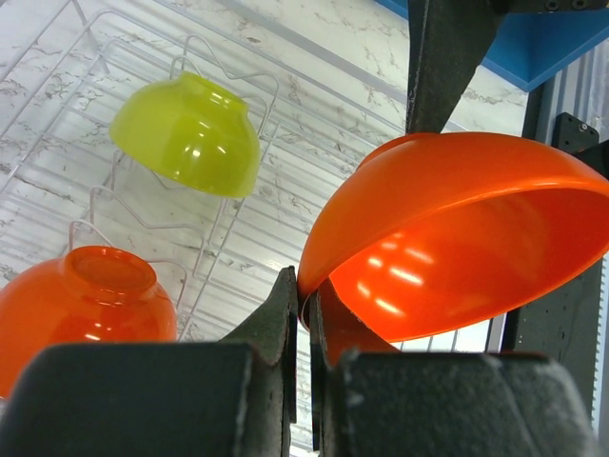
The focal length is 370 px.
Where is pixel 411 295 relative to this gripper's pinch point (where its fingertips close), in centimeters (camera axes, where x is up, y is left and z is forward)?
(-1.4, -5.2, 3.7)

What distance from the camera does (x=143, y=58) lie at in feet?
1.192

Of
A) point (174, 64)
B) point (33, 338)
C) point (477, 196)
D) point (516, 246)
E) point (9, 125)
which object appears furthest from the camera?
point (174, 64)

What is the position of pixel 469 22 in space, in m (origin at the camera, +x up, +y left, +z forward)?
(0.083, -0.064, 0.148)

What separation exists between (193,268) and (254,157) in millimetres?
120

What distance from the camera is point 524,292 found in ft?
0.544

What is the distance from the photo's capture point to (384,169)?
0.110 meters

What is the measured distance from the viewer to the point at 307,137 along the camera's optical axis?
0.397m

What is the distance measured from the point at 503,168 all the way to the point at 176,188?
0.304 m

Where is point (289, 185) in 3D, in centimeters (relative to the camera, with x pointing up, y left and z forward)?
(4.5, 2.0, 37.8)

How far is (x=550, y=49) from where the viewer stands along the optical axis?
1.606ft

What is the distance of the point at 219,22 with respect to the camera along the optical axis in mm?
398

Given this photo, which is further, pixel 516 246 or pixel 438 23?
pixel 516 246

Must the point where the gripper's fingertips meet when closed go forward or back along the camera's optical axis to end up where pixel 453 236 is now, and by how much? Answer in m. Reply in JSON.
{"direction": "forward", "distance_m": 0.027}

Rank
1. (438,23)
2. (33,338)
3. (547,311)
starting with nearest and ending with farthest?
(438,23), (33,338), (547,311)

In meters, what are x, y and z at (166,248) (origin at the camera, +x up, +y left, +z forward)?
(-0.017, 0.126, 0.328)

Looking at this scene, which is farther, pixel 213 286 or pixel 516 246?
pixel 213 286

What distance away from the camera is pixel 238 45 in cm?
39.8

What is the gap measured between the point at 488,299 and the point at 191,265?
9.67 inches

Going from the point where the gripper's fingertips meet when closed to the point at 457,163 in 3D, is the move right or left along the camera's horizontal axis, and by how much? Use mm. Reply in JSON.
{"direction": "right", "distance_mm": 41}

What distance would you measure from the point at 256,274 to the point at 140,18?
0.283m

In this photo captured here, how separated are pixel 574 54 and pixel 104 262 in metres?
0.564

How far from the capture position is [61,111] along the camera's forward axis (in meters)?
0.329

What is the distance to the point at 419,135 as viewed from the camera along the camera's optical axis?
144 mm

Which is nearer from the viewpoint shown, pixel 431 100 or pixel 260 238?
pixel 431 100

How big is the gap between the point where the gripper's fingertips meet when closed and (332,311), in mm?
53

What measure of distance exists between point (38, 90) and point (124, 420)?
1.307 feet
